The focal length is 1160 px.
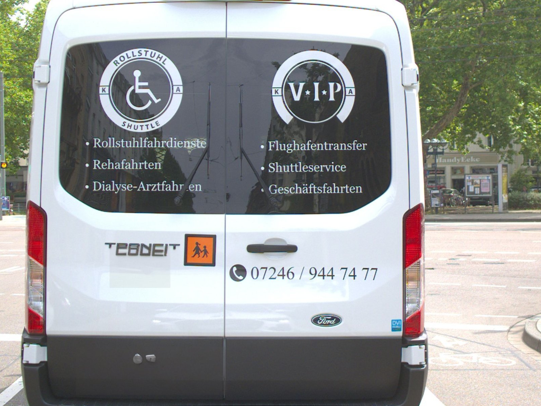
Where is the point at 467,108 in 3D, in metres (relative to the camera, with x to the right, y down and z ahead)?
(10.51, -5.01, 61.88)

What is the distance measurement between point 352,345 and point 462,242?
23310mm

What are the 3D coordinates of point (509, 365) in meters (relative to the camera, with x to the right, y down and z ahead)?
(2.09, 1.41, 10.18)

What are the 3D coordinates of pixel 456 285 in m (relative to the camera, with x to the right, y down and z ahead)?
(2.94, 1.29, 18.37)

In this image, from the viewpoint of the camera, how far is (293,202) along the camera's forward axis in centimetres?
527

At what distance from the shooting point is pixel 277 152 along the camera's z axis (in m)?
5.31

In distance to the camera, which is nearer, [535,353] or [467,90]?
[535,353]

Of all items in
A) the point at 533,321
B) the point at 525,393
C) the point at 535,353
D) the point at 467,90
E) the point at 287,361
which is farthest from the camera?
the point at 467,90

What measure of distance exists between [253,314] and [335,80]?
1156 mm

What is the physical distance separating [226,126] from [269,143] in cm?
22

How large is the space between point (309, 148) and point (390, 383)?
3.73 ft

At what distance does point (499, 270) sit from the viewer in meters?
20.6

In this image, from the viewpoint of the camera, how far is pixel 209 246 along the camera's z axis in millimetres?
5298

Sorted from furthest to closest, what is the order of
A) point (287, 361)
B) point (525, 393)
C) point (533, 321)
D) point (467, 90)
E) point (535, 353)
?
1. point (467, 90)
2. point (533, 321)
3. point (535, 353)
4. point (525, 393)
5. point (287, 361)

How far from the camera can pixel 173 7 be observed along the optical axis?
5.40 metres

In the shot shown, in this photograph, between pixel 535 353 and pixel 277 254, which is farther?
pixel 535 353

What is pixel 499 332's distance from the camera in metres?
12.7

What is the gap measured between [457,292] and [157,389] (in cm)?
1237

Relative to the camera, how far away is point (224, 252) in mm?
5270

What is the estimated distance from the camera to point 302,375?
17.4 feet

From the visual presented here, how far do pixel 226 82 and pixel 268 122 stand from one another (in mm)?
267

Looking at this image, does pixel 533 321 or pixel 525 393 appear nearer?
pixel 525 393

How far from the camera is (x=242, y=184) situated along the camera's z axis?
5.28 m
